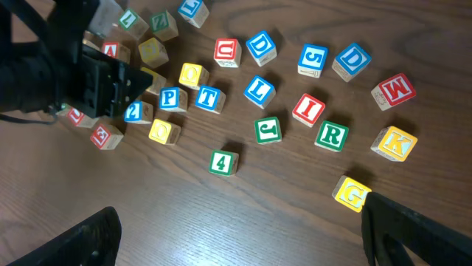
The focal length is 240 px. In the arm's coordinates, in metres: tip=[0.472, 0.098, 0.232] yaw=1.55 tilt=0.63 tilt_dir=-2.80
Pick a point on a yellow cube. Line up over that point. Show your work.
Yellow cube: pixel (394, 143)
Going straight down, the gripper lands at: (277, 184)
Error right in the picture ≈ 0.132 m
Error up in the picture ≈ 0.049 m
Picture right, in the arm's axes = (cos(yaw), sin(yaw)) = (cos(1.55), sin(1.55)) = (0.021, 1.000)
Picture up, in the arm's axes = (-sin(yaw), cos(yaw)) = (-1.000, 0.021)
Move = error right × picture right + error up × picture up = 0.132 × (0.021, 1.000) + 0.049 × (-1.000, 0.021) = (-0.046, 0.133) m
Target = tip + move = (0.472, 0.098) + (-0.046, 0.133) = (0.426, 0.231) m
Distance to move = √((-0.046)² + 0.133²) = 0.141 m
Lined up before moving (within 0.02 m)? 0.141 ≥ 0.02, so no
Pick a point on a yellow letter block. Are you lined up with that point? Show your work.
Yellow letter block: pixel (349, 193)
Going straight down, the gripper lands at: (277, 184)
Error right in the picture ≈ 0.084 m
Error up in the picture ≈ -0.006 m
Picture right, in the arm's axes = (cos(yaw), sin(yaw)) = (cos(1.55), sin(1.55)) = (0.021, 1.000)
Picture up, in the arm's axes = (-sin(yaw), cos(yaw)) = (-1.000, 0.021)
Move = error right × picture right + error up × picture up = 0.084 × (0.021, 1.000) + (-0.006) × (-1.000, 0.021) = (0.008, 0.084) m
Target = tip + move = (0.472, 0.098) + (0.008, 0.084) = (0.480, 0.182) m
Distance to move = √(0.008² + 0.084²) = 0.084 m
Lined up (within 0.02 m)? 0.084 ≥ 0.02, so no
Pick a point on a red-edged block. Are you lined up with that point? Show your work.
Red-edged block: pixel (308, 109)
Going straight down, the gripper lands at: (277, 184)
Error right in the picture ≈ 0.042 m
Error up in the picture ≈ 0.092 m
Picture right, in the arm's axes = (cos(yaw), sin(yaw)) = (cos(1.55), sin(1.55)) = (0.021, 1.000)
Picture up, in the arm's axes = (-sin(yaw), cos(yaw)) = (-1.000, 0.021)
Move = error right × picture right + error up × picture up = 0.042 × (0.021, 1.000) + 0.092 × (-1.000, 0.021) = (-0.091, 0.044) m
Target = tip + move = (0.472, 0.098) + (-0.091, 0.044) = (0.381, 0.142) m
Distance to move = √((-0.091)² + 0.044²) = 0.101 m
Lined up (within 0.02 m)? 0.101 ≥ 0.02, so no
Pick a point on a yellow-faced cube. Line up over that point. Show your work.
Yellow-faced cube: pixel (194, 74)
Going straight down, the gripper lands at: (277, 184)
Error right in the picture ≈ -0.110 m
Error up in the picture ≈ 0.151 m
Picture right, in the arm's axes = (cos(yaw), sin(yaw)) = (cos(1.55), sin(1.55)) = (0.021, 1.000)
Picture up, in the arm's axes = (-sin(yaw), cos(yaw)) = (-1.000, 0.021)
Move = error right × picture right + error up × picture up = -0.110 × (0.021, 1.000) + 0.151 × (-1.000, 0.021) = (-0.153, -0.107) m
Target = tip + move = (0.472, 0.098) + (-0.153, -0.107) = (0.319, -0.009) m
Distance to move = √((-0.153)² + (-0.107)²) = 0.187 m
Lined up before moving (within 0.02 m)? 0.187 ≥ 0.02, so no
